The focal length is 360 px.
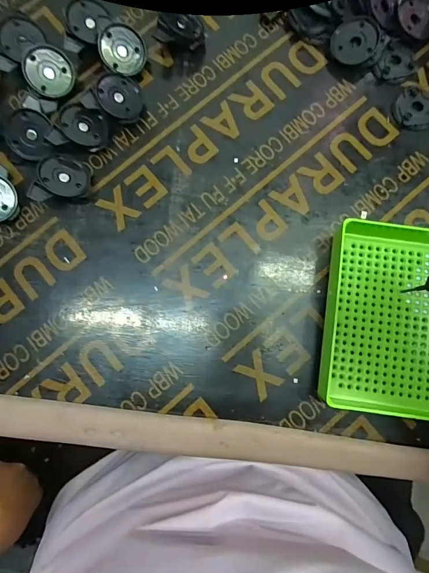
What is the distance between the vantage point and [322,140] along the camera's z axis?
1.113ft

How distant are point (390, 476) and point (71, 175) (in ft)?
1.21

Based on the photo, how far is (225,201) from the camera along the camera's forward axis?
33.3 centimetres

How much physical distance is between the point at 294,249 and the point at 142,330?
0.15 m

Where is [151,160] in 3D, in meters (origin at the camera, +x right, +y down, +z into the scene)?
(-0.059, -0.118, 0.338)

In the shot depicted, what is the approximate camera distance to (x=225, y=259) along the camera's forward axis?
0.33 m

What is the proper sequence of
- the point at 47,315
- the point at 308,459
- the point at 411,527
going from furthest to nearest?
the point at 411,527 → the point at 47,315 → the point at 308,459

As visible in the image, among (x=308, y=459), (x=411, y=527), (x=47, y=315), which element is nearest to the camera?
(x=308, y=459)

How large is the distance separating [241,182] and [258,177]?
0.053ft

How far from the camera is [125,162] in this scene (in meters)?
0.34

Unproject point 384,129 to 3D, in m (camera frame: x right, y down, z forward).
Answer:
(0.160, -0.147, 0.340)

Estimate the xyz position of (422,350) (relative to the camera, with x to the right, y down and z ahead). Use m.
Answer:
(0.173, 0.053, 0.299)

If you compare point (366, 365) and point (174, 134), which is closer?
point (366, 365)

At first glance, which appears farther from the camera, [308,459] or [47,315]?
[47,315]

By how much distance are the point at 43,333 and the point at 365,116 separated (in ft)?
1.17

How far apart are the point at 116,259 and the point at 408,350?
0.865ft

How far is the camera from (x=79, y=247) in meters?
0.33

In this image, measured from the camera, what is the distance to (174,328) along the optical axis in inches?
12.50

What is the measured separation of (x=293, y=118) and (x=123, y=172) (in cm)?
17.0

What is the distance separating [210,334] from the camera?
0.32 metres

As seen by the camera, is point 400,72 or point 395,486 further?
point 395,486

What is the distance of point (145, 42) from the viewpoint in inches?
13.64

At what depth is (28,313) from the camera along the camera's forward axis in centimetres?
32.2
